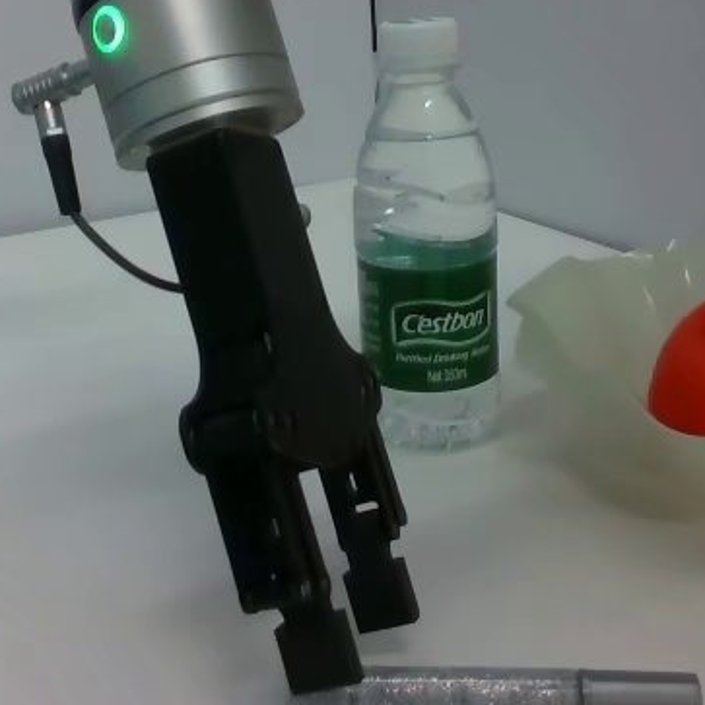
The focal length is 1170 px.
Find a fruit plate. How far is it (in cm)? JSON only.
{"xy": [601, 317], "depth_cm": 53.2}
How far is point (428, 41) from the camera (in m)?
0.455
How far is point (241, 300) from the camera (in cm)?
31.9
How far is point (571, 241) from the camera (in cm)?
78.3
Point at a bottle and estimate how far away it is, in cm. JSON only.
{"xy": [424, 201], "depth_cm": 46.3}
